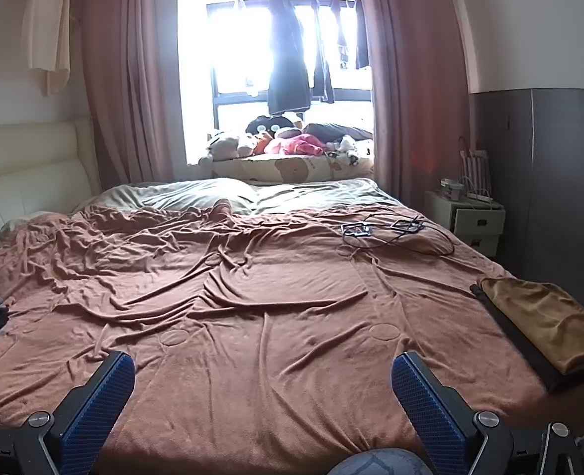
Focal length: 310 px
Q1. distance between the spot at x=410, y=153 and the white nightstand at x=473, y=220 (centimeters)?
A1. ~56 centimetres

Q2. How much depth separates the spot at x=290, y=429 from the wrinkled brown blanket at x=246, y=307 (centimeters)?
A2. I'd say 24 centimetres.

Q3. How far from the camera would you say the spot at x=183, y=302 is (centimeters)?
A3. Depth: 54 centimetres.

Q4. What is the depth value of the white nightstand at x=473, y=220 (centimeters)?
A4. It's 149 centimetres away.

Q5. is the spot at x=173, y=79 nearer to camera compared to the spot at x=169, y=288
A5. no

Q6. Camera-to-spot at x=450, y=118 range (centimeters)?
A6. I'd say 175 centimetres.

